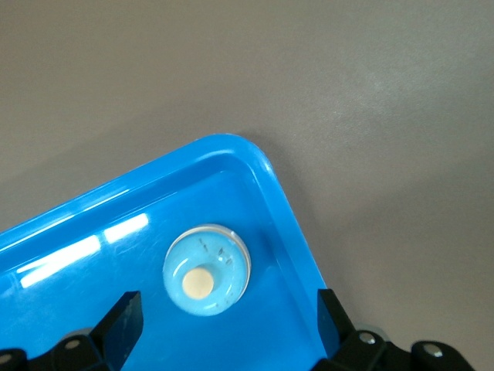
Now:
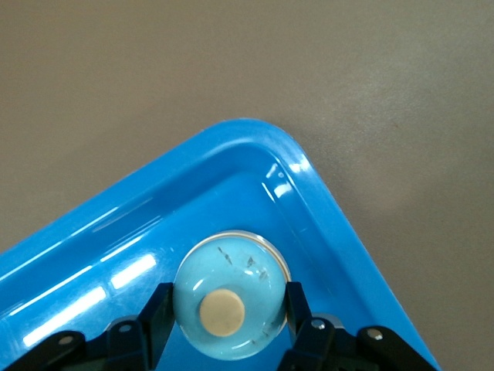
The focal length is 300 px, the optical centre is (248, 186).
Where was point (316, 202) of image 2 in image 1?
[276, 204]
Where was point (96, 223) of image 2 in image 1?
[110, 202]
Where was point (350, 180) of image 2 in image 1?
[308, 186]
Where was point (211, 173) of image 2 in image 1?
[200, 171]
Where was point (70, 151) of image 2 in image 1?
[88, 137]
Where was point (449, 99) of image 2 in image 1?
[394, 132]
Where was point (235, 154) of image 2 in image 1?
[220, 160]
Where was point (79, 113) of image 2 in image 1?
[98, 106]
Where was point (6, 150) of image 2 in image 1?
[35, 130]
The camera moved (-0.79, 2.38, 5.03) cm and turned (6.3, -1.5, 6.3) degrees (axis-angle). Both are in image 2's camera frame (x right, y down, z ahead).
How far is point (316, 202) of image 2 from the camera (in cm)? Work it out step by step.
Match in image 1: (276, 204)
Lens distortion: small
Corrected for the turn = (276, 204) rotated by (-6.3, 1.5, -6.3) degrees = (288, 234)
Disparity in y = 234 - 202 = 32 px
Pixels from centre = 234 - 186 = 48 px
Depth = (focal length * move down - pixels from centre * move ahead) / disparity = (300 * 2.38 - 48 * 5.03) / 32 = (714 - 241.44) / 32 = 472.56 / 32 = 14.8 cm
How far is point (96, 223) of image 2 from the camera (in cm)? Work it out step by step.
Match in image 1: (110, 202)
Lens distortion: small
Corrected for the turn = (110, 202) rotated by (-6.3, 1.5, -6.3) degrees = (122, 250)
Disparity in y = 250 - 223 = 27 px
Pixels from centre = 250 - 186 = 64 px
Depth = (focal length * move down - pixels from centre * move ahead) / disparity = (300 * 2.38 - 64 * 5.03) / 27 = (714 - 321.92) / 27 = 392.08 / 27 = 14.5 cm
